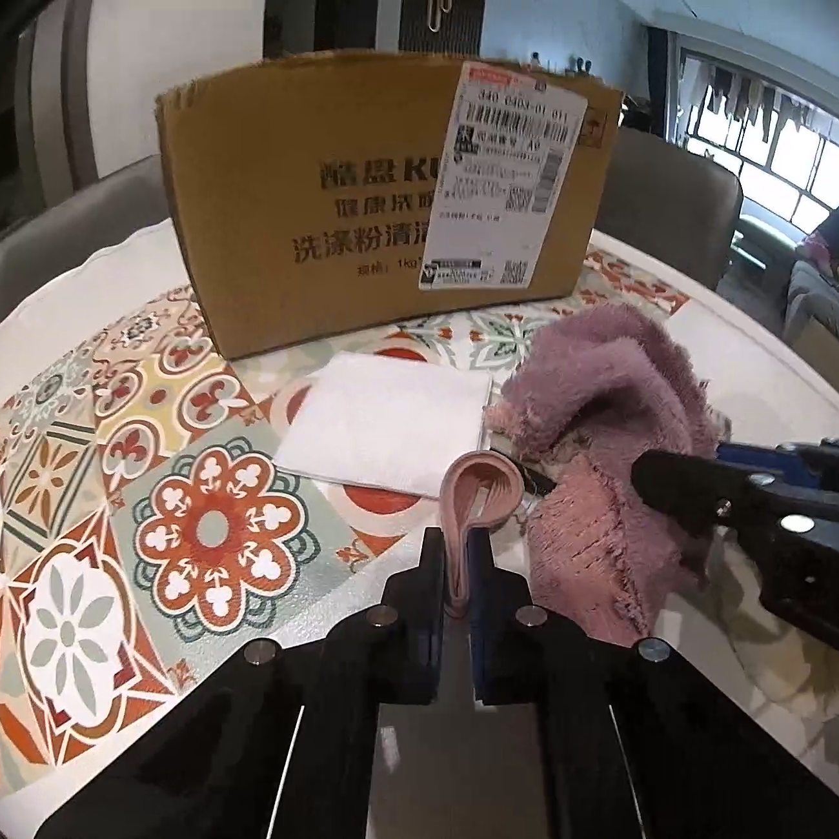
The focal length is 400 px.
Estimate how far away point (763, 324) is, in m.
1.860
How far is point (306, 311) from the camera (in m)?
0.184
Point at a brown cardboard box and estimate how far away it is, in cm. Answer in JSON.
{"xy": [388, 201], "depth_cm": 15.6}
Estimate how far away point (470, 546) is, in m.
0.109
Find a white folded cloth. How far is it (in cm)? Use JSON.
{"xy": [388, 420], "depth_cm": 16.6}
